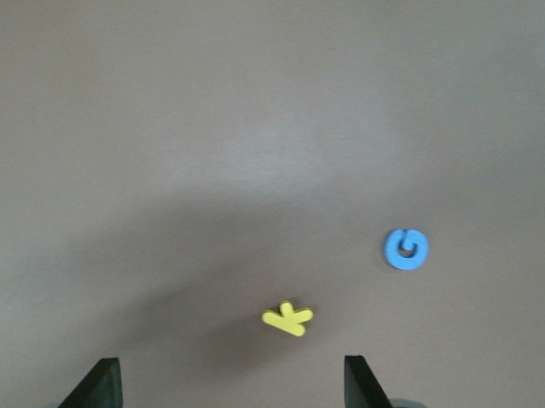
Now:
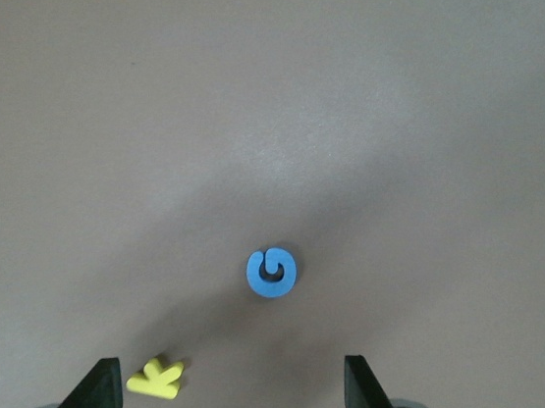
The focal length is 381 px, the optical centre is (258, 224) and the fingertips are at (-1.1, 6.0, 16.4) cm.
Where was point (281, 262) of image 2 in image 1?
[416, 242]
